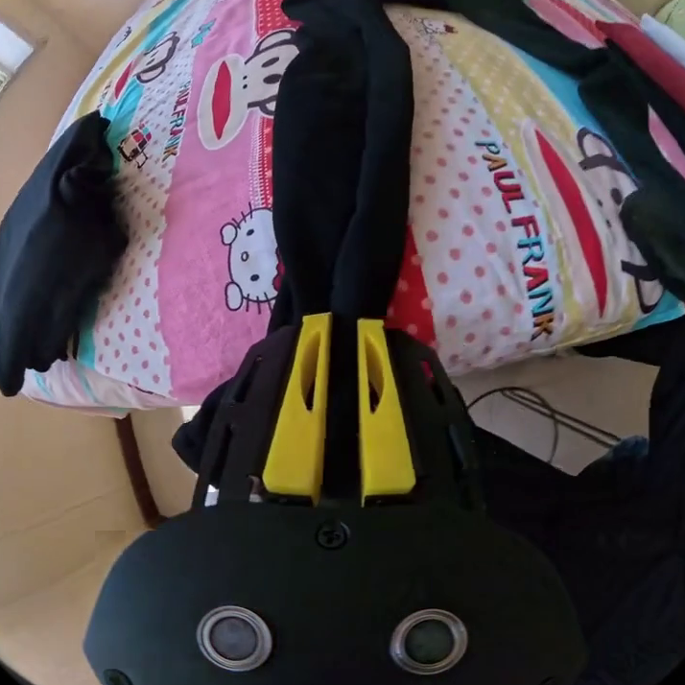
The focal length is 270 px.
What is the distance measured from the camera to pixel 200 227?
8.22 inches

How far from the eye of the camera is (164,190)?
228 mm

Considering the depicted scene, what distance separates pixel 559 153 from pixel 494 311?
0.18m

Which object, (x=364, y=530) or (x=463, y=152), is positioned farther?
(x=463, y=152)

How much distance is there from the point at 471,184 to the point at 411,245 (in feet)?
0.24

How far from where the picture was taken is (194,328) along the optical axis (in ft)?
0.67

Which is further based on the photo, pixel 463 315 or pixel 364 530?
pixel 463 315

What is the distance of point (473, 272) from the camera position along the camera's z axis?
174 mm

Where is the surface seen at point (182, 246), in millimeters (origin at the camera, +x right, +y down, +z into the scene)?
(-145, -85, 210)

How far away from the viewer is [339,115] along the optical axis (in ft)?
0.60

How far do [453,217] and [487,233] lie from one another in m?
0.03

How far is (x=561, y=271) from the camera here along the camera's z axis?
0.17 metres

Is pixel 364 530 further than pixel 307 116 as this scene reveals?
No

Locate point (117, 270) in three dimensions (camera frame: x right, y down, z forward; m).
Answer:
(-0.249, -0.075, 0.230)

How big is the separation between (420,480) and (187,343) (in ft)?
0.69

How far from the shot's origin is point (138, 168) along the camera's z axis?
0.24 metres

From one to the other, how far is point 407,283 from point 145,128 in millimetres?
425

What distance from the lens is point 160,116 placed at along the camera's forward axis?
0.24 meters

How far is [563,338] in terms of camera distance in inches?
7.24

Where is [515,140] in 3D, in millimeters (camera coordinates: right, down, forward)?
(154, -177, 168)
